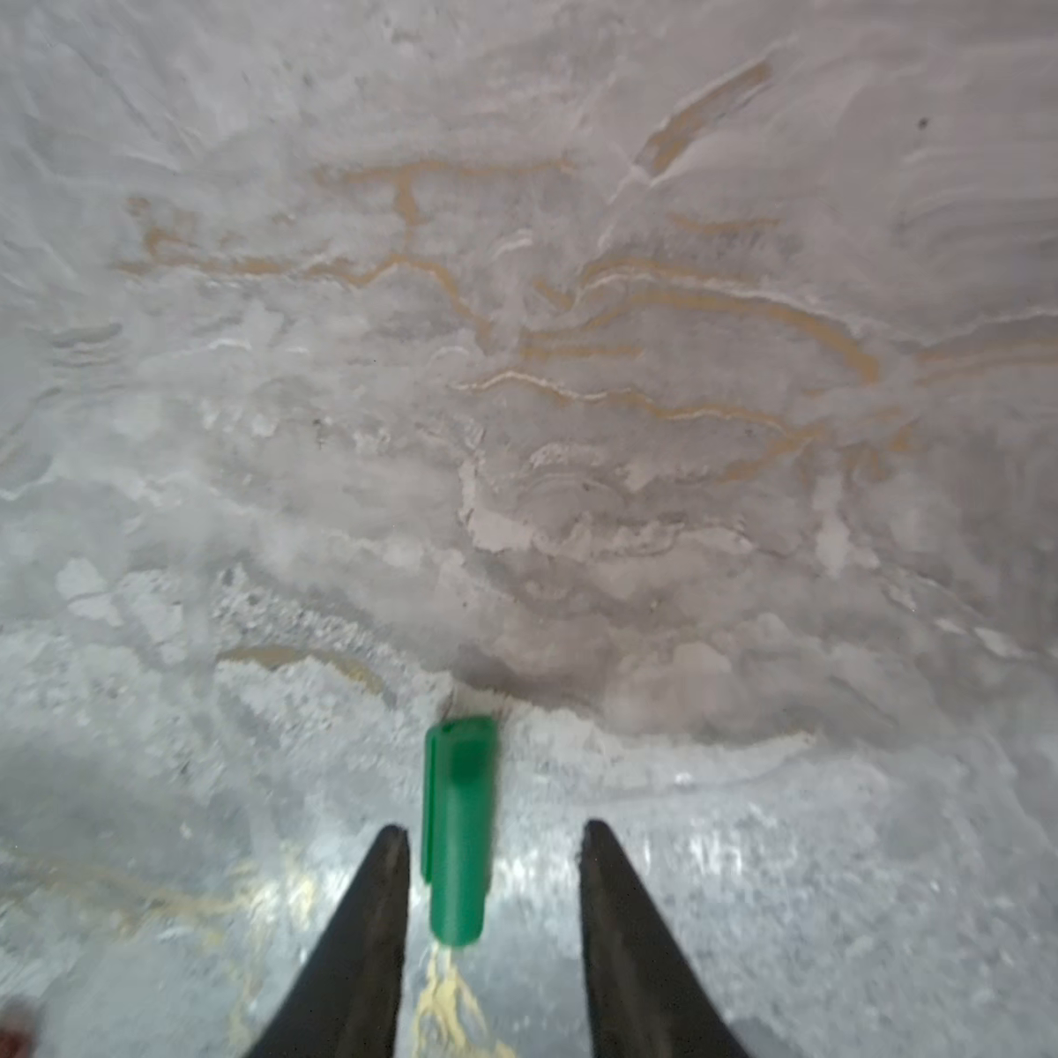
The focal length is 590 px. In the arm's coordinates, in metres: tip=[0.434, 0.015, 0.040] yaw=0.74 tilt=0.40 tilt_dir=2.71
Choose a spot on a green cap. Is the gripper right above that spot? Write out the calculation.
Green cap: at (461, 825)
Going straight down, the gripper lands at: (522, 778)
Error right in the picture ≈ -0.010 m
Error up in the picture ≈ -0.005 m
Picture right, in the arm's axes = (cos(yaw), sin(yaw)) = (cos(0.74), sin(0.74)) = (0.738, 0.674)
Picture up, in the arm's axes = (-sin(yaw), cos(yaw)) = (-0.674, 0.738)
Move = error right × picture right + error up × picture up = -0.010 × (0.738, 0.674) + (-0.005) × (-0.674, 0.738) = (-0.004, -0.010) m
New position = tip + move = (0.434, 0.015) + (-0.004, -0.010) = (0.430, 0.005) m
Distance to move = √((-0.004)² + (-0.010)²) = 0.011 m
Lined up (within 0.02 m)? 0.011 < 0.02, so yes
